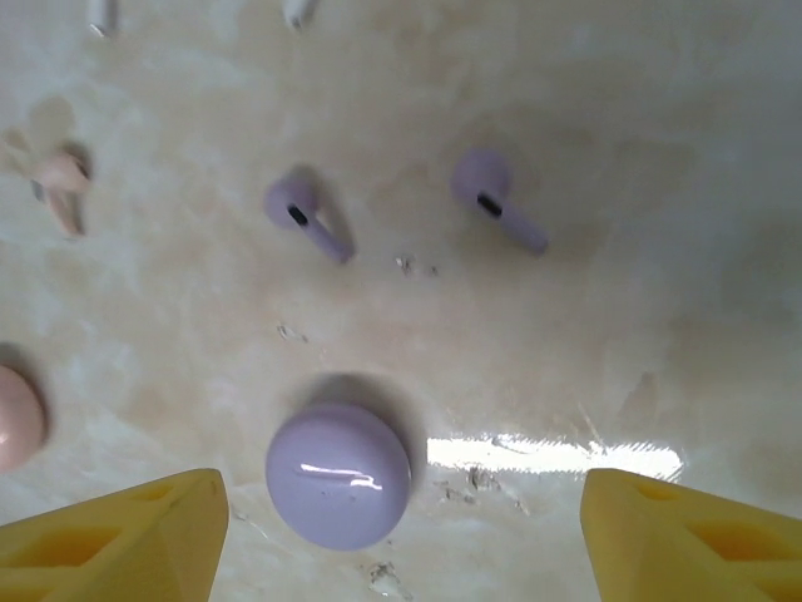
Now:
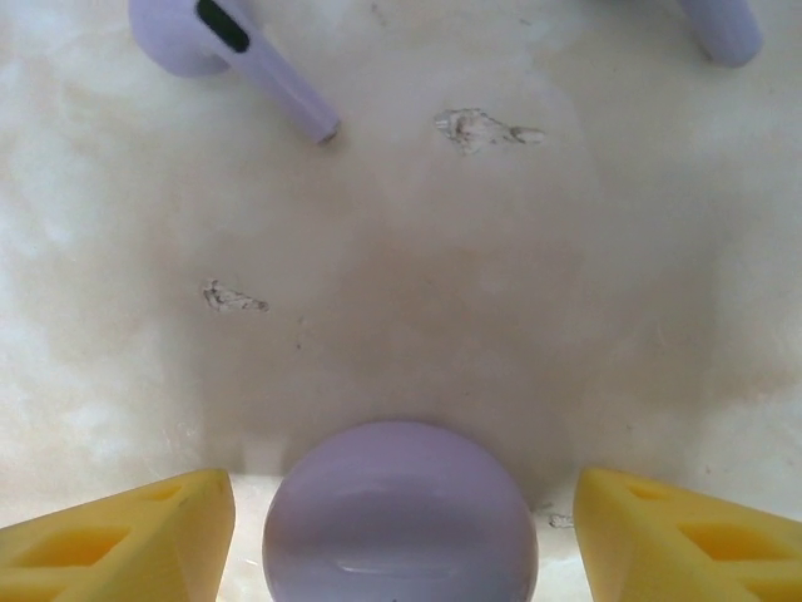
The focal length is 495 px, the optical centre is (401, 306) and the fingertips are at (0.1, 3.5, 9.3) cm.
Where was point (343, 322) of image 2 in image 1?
[343, 353]
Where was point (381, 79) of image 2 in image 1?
[371, 237]
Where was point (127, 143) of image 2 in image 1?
[253, 251]
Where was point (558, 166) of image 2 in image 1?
[453, 287]
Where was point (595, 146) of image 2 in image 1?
[472, 280]
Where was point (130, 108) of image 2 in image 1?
[257, 237]
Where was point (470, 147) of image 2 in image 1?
[412, 272]
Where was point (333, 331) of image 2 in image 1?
[338, 357]
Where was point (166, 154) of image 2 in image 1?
[270, 259]
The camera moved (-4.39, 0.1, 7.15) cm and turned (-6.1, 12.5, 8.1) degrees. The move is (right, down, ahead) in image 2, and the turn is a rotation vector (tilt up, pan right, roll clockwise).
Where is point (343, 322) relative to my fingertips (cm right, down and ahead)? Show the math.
In image 1: (343, 353)
Lens distortion: small
With the camera's turn undone = (343, 353) rotated by (6.1, -12.5, -8.1) degrees = (234, 317)
Disparity in x = 234 - 343 = -109 px
Pixels from centre = 234 - 401 = -167 px
Depth = (focal length × move right - pixels from centre × move ahead) / disparity = (495 × (-4.39) - (-167) × 7.15) / (-109) = (-2173.05 - (-1194.05)) / (-109) = -979 / (-109) = 9.0 cm
Right of the camera = (x - centre x) × depth / focal length = (343 - 401) × 9.0 / 495 = -1.1 cm
Down from the camera = (y - centre y) × depth / focal length = (322 - 306) × 9.0 / 495 = 0.3 cm
From the fingertips = (right, down, depth) - fingertips = (-1.1, 0.3, 9.0) - (0.1, 3.5, 9.3) = (-1.2, -3.2, -0.3) cm
Between the fingers? no
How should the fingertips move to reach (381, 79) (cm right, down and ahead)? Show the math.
In image 1: (371, 237)
Lens distortion: small
With the camera's turn undone = (371, 237) rotated by (6.1, -12.5, -8.1) degrees = (244, 191)
Disparity in x = 244 - 381 = -137 px
Pixels from centre = 244 - 401 = -157 px
Depth = (focal length × move right - pixels from centre × move ahead) / disparity = (495 × (-4.39) - (-157) × 7.15) / (-137) = (-2173.05 - (-1122.55)) / (-137) = -1050.5 / (-137) = 7.7 cm
Right of the camera = (x - centre x) × depth / focal length = (381 - 401) × 7.7 / 495 = -0.3 cm
Down from the camera = (y - centre y) × depth / focal length = (79 - 306) × 7.7 / 495 = -3.5 cm
From the fingertips = (right, down, depth) - fingertips = (-0.3, -3.5, 7.7) - (0.1, 3.5, 9.3) = (-0.4, -7.0, -1.6) cm
Between the fingers? no
